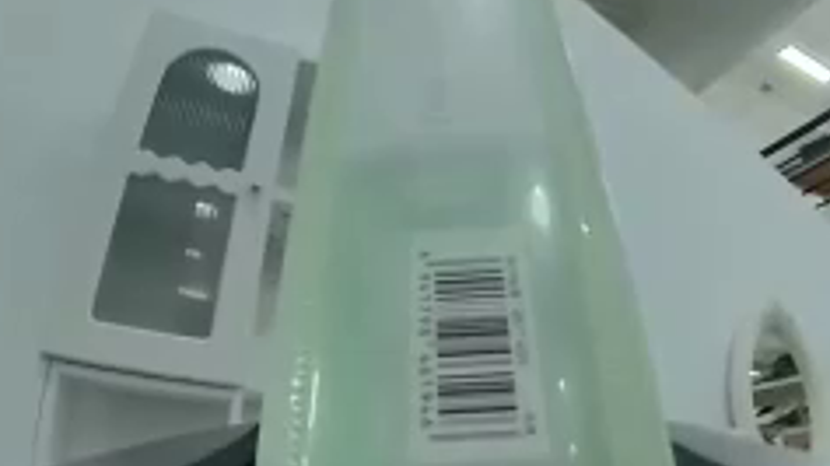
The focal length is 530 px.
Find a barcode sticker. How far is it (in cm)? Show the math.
Position in the image: (471, 282)
Edges: (415, 346), (534, 346)
Apparent size = 534 - 415 = 119 px
Real size: about 2.1 cm
Depth = focal length * real size / apparent size = 530 * 2.1 / 119 = 9.4 cm
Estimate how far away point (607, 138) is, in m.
1.74
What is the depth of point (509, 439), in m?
0.08
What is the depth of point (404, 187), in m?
0.11
